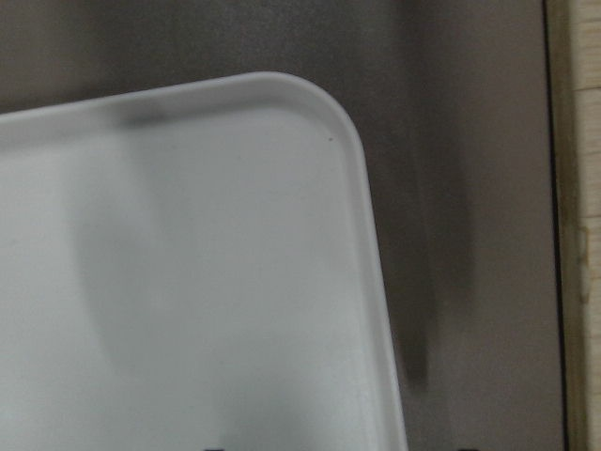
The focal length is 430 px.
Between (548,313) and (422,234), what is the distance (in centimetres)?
6.2

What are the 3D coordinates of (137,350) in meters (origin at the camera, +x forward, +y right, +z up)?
(0.173, -0.065, -0.050)

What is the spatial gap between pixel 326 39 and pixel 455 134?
0.06 meters

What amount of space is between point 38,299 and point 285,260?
0.320ft

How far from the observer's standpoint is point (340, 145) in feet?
0.55

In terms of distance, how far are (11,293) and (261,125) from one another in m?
0.12

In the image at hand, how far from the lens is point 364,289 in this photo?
6.80 inches

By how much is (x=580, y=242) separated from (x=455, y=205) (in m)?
0.04

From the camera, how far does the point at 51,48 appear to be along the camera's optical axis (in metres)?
0.16

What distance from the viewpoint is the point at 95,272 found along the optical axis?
0.555 feet

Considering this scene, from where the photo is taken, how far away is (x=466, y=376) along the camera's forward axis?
0.581 feet

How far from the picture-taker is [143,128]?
164 mm

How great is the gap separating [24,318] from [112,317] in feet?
0.11

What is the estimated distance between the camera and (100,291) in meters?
0.17

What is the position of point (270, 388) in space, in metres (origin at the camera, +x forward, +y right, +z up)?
(0.176, -0.012, -0.067)

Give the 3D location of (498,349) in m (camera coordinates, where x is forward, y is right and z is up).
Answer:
(0.176, 0.080, -0.051)

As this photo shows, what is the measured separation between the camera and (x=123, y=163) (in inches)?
6.52

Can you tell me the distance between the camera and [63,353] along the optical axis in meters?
0.17
